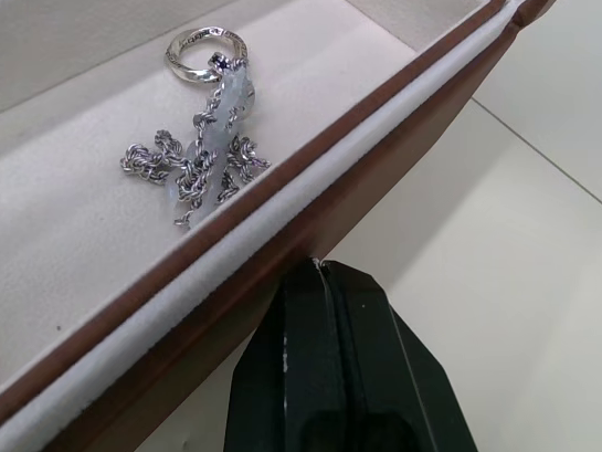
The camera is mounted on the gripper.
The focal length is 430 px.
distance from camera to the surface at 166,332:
0.063 m
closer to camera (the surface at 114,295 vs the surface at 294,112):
the surface at 114,295
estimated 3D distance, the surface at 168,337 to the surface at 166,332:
0.001 m
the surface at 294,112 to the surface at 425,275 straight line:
0.069 m
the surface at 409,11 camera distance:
0.159 m
